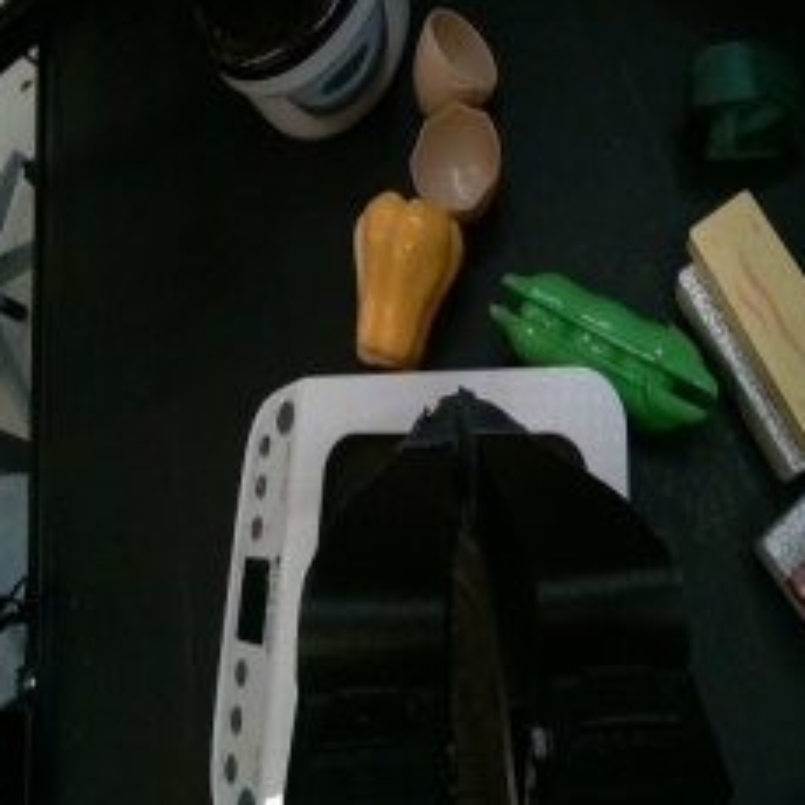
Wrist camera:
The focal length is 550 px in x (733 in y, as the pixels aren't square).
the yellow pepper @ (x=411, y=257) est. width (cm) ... 4.1
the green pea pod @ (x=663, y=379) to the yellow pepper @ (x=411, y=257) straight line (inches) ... 4.3
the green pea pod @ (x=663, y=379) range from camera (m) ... 0.210
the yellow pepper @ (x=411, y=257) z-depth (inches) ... 9.4
